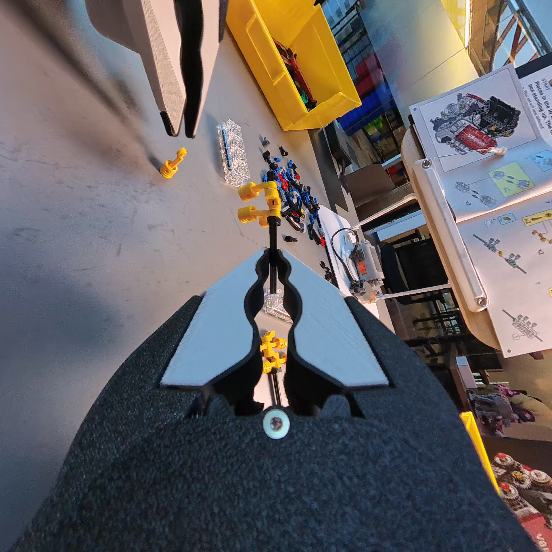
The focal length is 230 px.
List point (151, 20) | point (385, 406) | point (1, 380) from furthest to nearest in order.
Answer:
point (151, 20) > point (1, 380) > point (385, 406)

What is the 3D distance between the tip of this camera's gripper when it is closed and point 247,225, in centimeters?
10.1

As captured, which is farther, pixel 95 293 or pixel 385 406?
pixel 95 293

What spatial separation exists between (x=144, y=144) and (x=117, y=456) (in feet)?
0.646

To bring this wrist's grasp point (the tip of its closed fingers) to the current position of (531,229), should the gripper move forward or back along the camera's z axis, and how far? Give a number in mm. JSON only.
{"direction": "forward", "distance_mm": 128}

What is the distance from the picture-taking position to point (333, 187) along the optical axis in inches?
20.65

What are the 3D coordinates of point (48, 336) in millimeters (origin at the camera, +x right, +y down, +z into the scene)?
(-103, 27, 104)

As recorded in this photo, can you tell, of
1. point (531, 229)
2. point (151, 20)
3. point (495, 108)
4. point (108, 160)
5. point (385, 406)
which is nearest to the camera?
point (385, 406)

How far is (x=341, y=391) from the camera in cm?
6.3

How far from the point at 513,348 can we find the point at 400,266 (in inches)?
84.26

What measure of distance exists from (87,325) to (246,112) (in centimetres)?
32.1

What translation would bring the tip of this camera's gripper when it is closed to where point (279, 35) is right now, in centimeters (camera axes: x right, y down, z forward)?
(0.7, -48.7, 33.0)

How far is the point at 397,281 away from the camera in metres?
1.905

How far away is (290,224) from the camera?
31.3 cm

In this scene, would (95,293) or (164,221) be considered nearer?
(95,293)

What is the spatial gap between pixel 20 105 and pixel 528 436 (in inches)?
85.85

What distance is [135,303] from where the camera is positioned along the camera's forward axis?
0.136 m

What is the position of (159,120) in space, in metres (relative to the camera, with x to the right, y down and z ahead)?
(-0.097, -0.130, 0.193)

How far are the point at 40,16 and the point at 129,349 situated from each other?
213mm

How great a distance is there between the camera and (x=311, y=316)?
86 mm

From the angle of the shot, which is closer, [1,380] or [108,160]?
[1,380]

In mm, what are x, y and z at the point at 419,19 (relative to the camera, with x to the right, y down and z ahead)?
(2145, -3832, 3459)

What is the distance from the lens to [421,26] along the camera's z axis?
3.450m

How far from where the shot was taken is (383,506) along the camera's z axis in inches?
1.61

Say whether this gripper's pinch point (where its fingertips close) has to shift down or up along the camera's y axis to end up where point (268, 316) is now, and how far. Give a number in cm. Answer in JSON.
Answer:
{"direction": "down", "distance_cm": 5.3}

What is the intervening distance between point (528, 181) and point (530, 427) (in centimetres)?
180.3

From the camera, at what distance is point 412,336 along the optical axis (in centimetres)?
375.9
